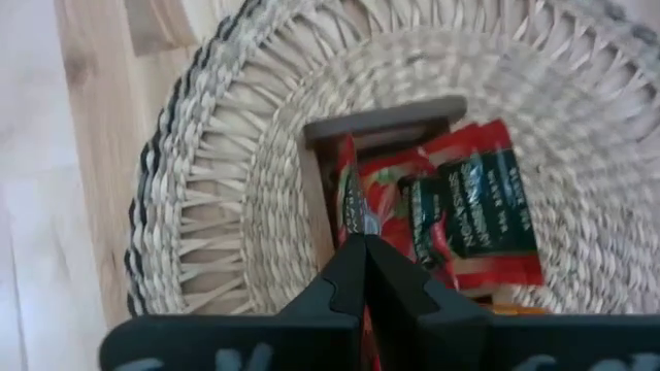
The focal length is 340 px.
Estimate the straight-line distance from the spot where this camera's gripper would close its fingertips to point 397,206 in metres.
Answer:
0.035

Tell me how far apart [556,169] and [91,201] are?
11.09 inches

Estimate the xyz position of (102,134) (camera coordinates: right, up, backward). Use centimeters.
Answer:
(-13.9, 3.2, -20.2)

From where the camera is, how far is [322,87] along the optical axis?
0.683 ft

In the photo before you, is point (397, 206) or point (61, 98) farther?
point (61, 98)

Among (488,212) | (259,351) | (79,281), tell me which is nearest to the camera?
(259,351)

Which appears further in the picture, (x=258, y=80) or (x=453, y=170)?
(x=258, y=80)

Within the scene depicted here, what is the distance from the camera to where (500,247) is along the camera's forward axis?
0.409 ft

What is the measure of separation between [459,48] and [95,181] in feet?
0.788

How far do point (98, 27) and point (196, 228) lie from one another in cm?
14.7

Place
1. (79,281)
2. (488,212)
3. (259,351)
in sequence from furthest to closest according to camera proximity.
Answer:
(79,281), (488,212), (259,351)

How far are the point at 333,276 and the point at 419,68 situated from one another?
177 millimetres

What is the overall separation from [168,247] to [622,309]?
10.42 inches

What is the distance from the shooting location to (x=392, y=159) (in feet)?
0.470

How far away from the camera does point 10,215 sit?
193mm

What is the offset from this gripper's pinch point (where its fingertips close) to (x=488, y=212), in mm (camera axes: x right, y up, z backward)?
(49, 9, -18)

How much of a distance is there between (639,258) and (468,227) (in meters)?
0.152

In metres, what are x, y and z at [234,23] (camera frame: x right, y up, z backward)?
(-0.061, 0.105, -0.212)

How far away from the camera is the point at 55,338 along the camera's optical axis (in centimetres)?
18.3

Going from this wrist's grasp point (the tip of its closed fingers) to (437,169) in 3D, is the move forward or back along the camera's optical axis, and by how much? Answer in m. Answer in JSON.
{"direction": "forward", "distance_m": 0.028}

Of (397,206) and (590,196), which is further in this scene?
(590,196)

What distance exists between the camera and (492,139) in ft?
0.427

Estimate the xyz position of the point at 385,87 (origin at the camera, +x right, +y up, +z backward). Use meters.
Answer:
(0.034, 0.063, -0.210)

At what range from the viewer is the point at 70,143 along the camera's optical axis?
201 millimetres

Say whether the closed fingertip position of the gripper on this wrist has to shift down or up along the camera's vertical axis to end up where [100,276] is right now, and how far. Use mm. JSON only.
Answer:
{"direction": "down", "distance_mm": 33}

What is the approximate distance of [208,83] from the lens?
0.205 meters

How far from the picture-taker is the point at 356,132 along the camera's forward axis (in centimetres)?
13.4
